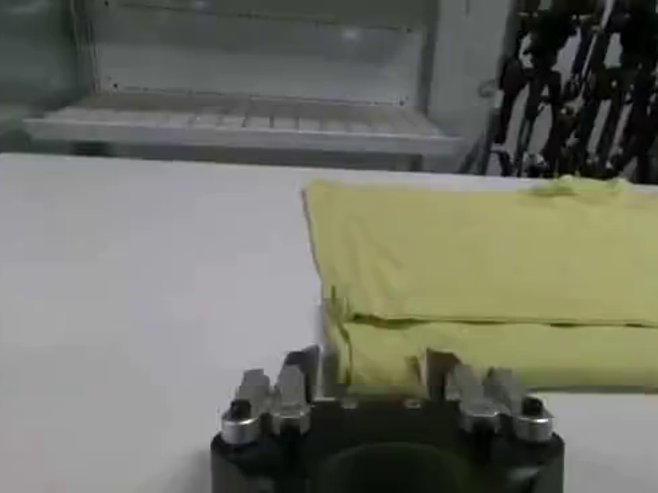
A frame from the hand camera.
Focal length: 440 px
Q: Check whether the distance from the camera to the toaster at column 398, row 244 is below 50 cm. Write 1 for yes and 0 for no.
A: I can't answer that: there isn't a toaster in the photo.
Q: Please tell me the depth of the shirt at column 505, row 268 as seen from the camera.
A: 33.0 cm
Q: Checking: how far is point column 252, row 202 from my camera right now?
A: 42.0 cm
